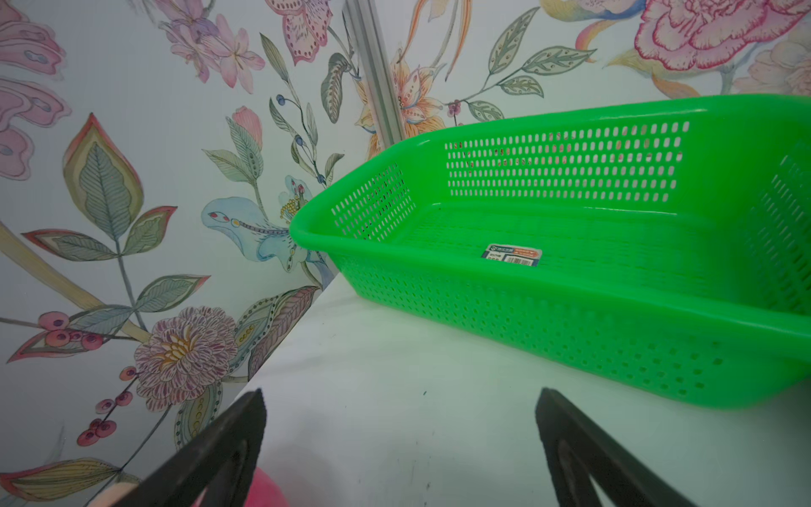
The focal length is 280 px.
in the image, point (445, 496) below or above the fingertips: below
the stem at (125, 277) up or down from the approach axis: down
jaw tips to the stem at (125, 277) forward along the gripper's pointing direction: 132 mm
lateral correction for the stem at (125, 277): left
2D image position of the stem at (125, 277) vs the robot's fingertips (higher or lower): higher
